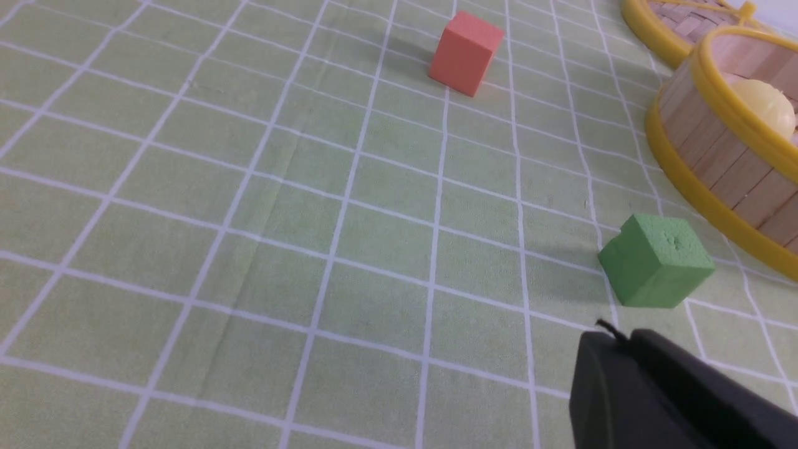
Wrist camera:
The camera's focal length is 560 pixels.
The width across the green cube works out to 2 in.
Ranking the green cube and the basket by depth, the farther comes out as the basket.
Measured point to point, the basket near x=716, y=155 and the green cube near x=656, y=261 are 5 in apart.
